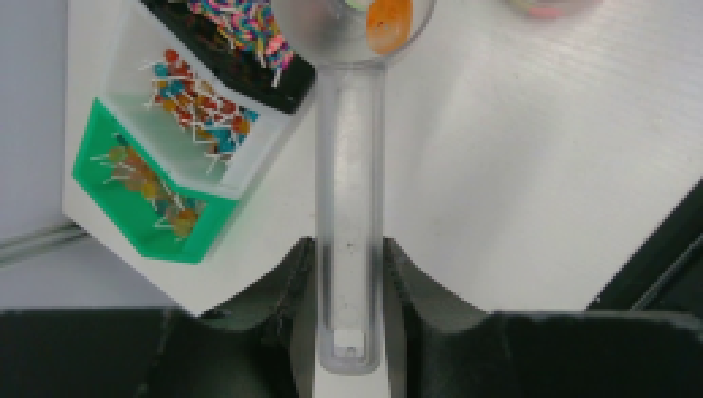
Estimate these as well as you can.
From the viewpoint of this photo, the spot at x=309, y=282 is 10.9 centimetres away.
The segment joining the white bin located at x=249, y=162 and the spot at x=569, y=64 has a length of 30.0 centimetres.
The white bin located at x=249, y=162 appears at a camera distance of 37.5 centimetres.
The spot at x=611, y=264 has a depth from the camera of 29.3 centimetres.
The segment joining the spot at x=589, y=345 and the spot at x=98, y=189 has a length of 53.7 centimetres.
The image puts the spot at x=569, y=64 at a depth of 26.9 centimetres.
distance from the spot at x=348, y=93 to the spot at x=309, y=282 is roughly 6.6 centimetres
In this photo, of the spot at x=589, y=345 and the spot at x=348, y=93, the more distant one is the spot at x=348, y=93.
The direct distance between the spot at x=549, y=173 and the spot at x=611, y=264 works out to 9.1 centimetres.
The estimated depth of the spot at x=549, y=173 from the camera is 29.5 centimetres.
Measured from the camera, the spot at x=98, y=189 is 44.3 centimetres away.
